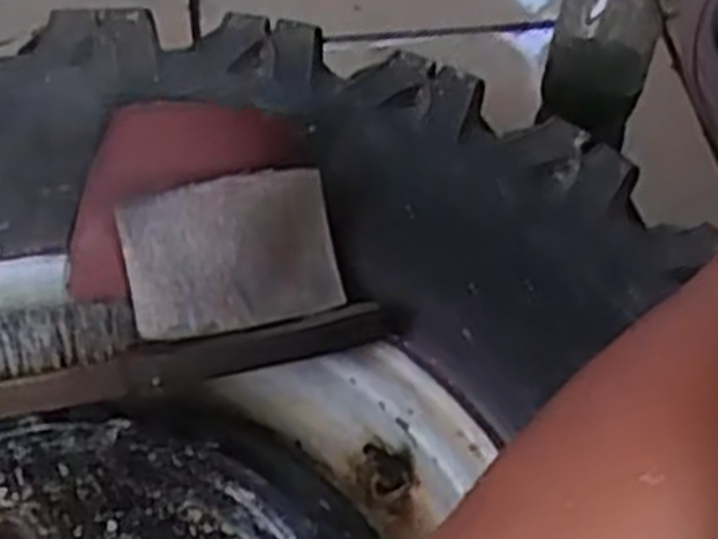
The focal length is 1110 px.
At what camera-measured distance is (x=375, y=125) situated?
59.3cm

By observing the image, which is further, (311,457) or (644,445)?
(311,457)

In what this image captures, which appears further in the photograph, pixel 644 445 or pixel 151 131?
pixel 151 131

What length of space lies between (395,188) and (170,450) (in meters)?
0.168

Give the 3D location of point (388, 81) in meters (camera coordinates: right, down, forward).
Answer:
(0.017, -0.106, 0.628)

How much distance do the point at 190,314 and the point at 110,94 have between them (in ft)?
0.449

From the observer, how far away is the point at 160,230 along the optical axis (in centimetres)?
53.6

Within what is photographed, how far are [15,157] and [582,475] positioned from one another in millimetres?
353

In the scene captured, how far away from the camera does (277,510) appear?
0.503 meters

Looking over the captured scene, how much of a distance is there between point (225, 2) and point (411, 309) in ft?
1.535

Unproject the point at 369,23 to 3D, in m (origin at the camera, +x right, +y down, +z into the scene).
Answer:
(0.009, -0.220, 0.993)

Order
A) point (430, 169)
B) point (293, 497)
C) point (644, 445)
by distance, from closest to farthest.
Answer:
point (644, 445) → point (293, 497) → point (430, 169)

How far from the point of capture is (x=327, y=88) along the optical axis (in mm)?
614

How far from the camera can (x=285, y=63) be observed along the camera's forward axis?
24.69 inches

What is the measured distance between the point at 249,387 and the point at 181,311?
0.175 feet

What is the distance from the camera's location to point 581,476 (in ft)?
1.105

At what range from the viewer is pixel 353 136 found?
58.0cm

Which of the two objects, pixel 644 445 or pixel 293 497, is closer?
pixel 644 445

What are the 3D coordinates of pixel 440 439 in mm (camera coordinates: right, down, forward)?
(39, 81, 528)

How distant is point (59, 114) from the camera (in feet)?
1.887

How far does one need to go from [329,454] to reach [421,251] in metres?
0.116

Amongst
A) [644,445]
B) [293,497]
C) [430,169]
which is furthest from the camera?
[430,169]

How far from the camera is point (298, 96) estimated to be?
60.0 cm
